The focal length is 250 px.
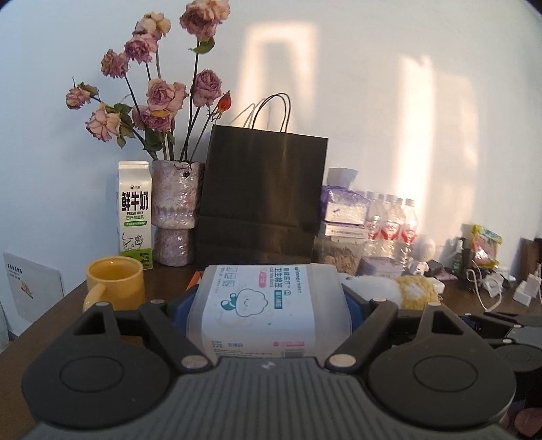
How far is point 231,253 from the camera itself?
55.4 centimetres

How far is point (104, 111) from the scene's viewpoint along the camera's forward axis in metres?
0.367

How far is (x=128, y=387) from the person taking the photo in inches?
1.70

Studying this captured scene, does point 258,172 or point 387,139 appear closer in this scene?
point 258,172

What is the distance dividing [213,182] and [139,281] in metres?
0.269

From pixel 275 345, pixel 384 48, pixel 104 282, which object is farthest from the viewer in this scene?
pixel 384 48

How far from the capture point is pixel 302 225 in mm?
544

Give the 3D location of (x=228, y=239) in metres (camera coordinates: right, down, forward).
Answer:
(-0.088, 0.030, 0.548)

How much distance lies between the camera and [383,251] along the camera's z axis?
0.646 meters

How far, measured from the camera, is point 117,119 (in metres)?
0.394

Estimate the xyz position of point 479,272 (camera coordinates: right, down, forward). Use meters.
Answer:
(0.704, 0.158, 0.613)

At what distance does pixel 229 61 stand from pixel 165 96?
286mm

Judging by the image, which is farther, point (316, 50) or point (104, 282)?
point (316, 50)

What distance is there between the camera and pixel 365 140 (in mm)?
622

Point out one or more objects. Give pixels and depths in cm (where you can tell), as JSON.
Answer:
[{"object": "plush toy", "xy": [399, 287], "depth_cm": 19.6}, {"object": "clear plastic cotton swab box", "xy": [264, 287]}, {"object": "yellow mug", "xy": [115, 281]}, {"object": "black paper bag", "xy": [264, 196], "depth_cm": 53.5}, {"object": "milk carton", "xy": [133, 213], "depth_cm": 46.8}]

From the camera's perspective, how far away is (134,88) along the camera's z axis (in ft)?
1.830

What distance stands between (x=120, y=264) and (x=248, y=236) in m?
0.276

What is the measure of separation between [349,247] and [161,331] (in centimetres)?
53.4
